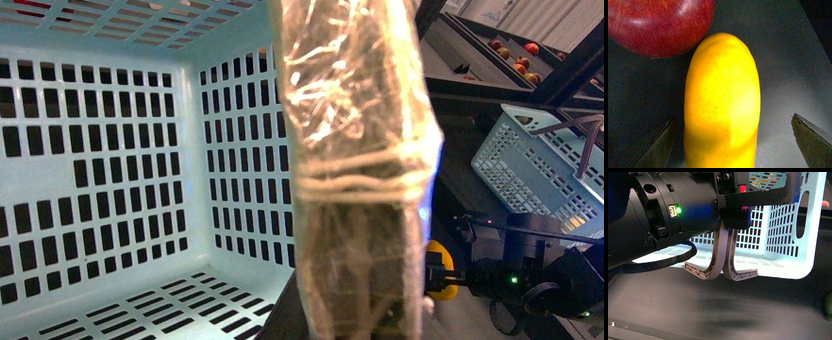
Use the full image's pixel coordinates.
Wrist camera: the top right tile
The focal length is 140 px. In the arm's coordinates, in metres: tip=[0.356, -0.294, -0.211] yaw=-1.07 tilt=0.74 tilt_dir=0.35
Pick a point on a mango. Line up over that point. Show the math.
Mango: pixel (722, 101)
Going straight down, the gripper lands at: (731, 116)
Offset right in the picture ≈ -0.011 m
Offset up in the picture ≈ 0.008 m
Picture right, in the arm's axes = (cos(yaw), sin(yaw)) = (cos(-1.07), sin(-1.07)) = (0.480, -0.877)
Picture up, in the arm's axes = (-sin(yaw), cos(yaw)) = (0.877, 0.480)
Move = offset right × picture right + offset up × picture up = -0.011 × (0.480, -0.877) + 0.008 × (0.877, 0.480) = (0.002, 0.013) m
Goal = tip + move = (0.356, -0.294) + (0.002, 0.013) = (0.358, -0.281) m
Length of the move = √(0.002² + 0.013²) = 0.013 m
Lined up already (within 0.02 m)? 0.013 < 0.02, so yes
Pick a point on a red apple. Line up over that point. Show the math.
Red apple: pixel (660, 24)
Going straight down, the gripper lands at: (731, 116)
Offset right in the picture ≈ -0.046 m
Offset up in the picture ≈ 0.048 m
Picture right, in the arm's axes = (cos(yaw), sin(yaw)) = (cos(-1.07), sin(-1.07)) = (0.480, -0.877)
Picture up, in the arm's axes = (-sin(yaw), cos(yaw)) = (0.877, 0.480)
Move = offset right × picture right + offset up × picture up = -0.046 × (0.480, -0.877) + 0.048 × (0.877, 0.480) = (0.020, 0.063) m
Goal = tip + move = (0.356, -0.294) + (0.020, 0.063) = (0.376, -0.231) m
Length of the move = √(0.020² + 0.063²) = 0.066 m
Lined up already (within 0.02 m)? 0.066 ≥ 0.02, so no
